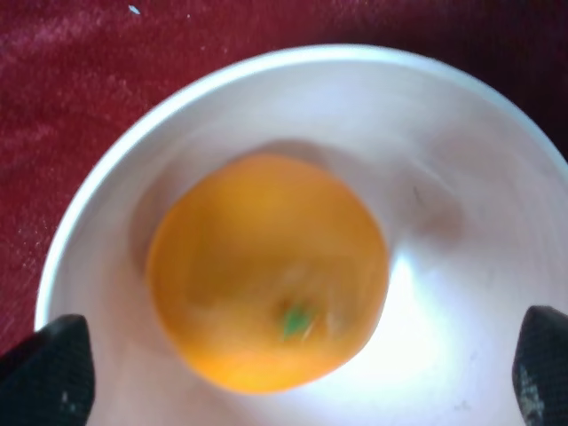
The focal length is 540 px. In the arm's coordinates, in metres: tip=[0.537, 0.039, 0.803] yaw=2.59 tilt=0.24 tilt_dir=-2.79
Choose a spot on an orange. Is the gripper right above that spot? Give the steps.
Orange: pixel (267, 271)
Going straight down, the gripper lands at: (281, 293)
Offset right in the picture ≈ -0.003 m
Offset up in the picture ≈ 0.007 m
Picture right, in the arm's axes = (cos(yaw), sin(yaw)) = (cos(2.59), sin(2.59)) = (-0.852, 0.524)
Picture up, in the arm's axes = (-sin(yaw), cos(yaw)) = (-0.524, -0.852)
Move = offset right × picture right + offset up × picture up = -0.003 × (-0.852, 0.524) + 0.007 × (-0.524, -0.852) = (-0.001, -0.008) m
Target = tip + move = (0.537, 0.039) + (-0.001, -0.008) = (0.536, 0.031) m
Length of the move = √((-0.001)² + (-0.008)²) = 0.008 m
Lined up (within 0.02 m)? 0.008 < 0.02, so yes
